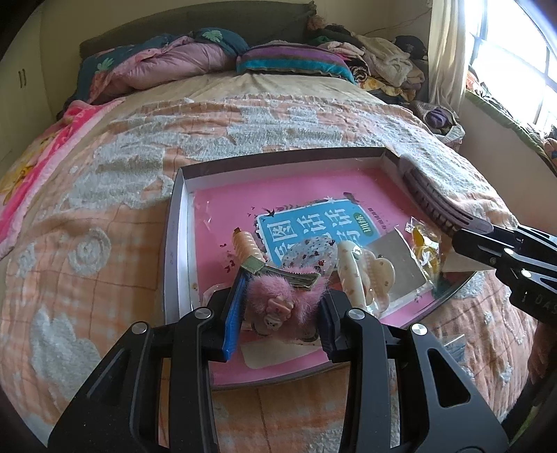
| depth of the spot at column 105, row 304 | 14 centimeters |
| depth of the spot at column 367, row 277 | 15 centimeters |
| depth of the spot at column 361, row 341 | 6 centimeters |
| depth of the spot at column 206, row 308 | 8 centimeters |
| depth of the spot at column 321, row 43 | 115 centimeters |
